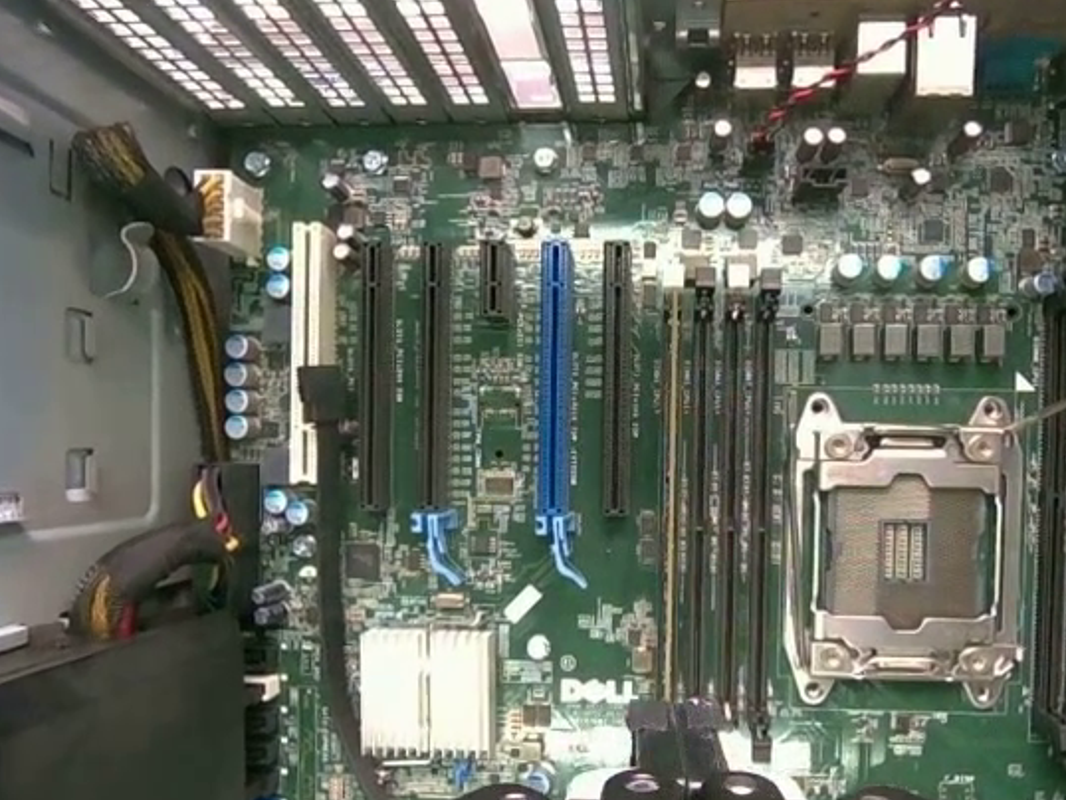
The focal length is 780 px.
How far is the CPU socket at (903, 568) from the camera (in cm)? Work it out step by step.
Real span ≈ 8.2 cm
Opposite edges: (902, 677), (905, 425)
Apparent span = √((905 - 902)² + (677 - 425)²) = 252 px
Distance from the camera = focal length · real span / apparent span = 780 · 8.2 / 252 = 25.4 cm
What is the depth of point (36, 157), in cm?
19.6
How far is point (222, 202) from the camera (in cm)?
24.5
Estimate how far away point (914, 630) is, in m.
0.254
